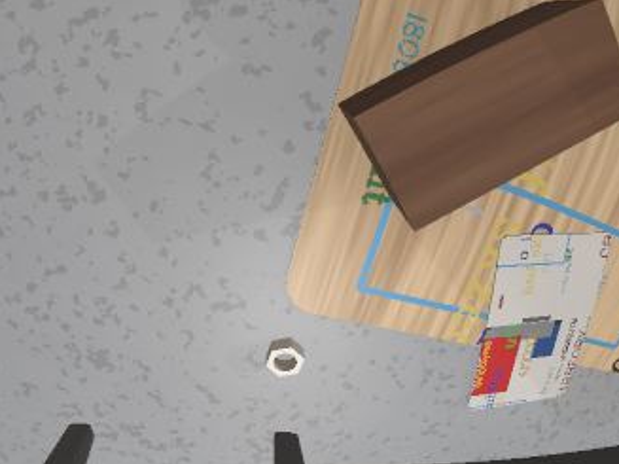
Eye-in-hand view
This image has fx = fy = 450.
(1) Which is the far one, the nut at pixel column 284, row 364 or the block at pixel column 491, row 107?
Solution: nut
(2) At what distance from the camera does pixel column 618, row 105 appear (mm)? Digits only.
Solution: 108
(3) How long would a straight line from the block at pixel column 491, row 107 to the card at pixel column 538, row 315 be (mm)? Digits only.
Solution: 102
(4) Please tell me whether the card at pixel column 538, row 315 or pixel column 546, row 411 is farther from the camera.
Solution: pixel column 546, row 411
(5) Is pixel column 345, row 59 nearer the camera than pixel column 411, row 252 is? Return a boolean.
Solution: True
(6) Is it pixel column 578, row 23 or pixel column 381, row 302 that's closer to the camera?
Solution: pixel column 578, row 23
(7) Pixel column 381, row 302 to the nut at pixel column 284, row 364, how far (mm)? Digits only.
Solution: 44
(8) I want to know how far pixel column 211, row 201 is from the camera. Measure in mm. Digits only.
Solution: 145
